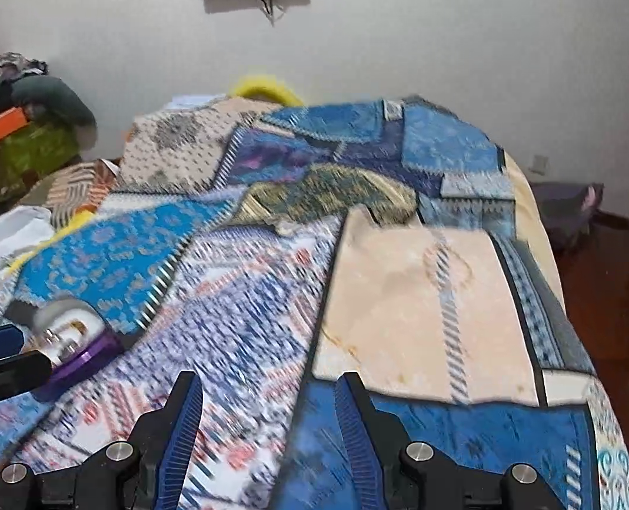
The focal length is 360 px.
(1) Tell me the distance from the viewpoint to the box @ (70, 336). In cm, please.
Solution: 25.6 centimetres.
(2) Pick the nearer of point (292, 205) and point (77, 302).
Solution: Point (77, 302).
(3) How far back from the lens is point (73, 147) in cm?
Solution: 153.2 centimetres.
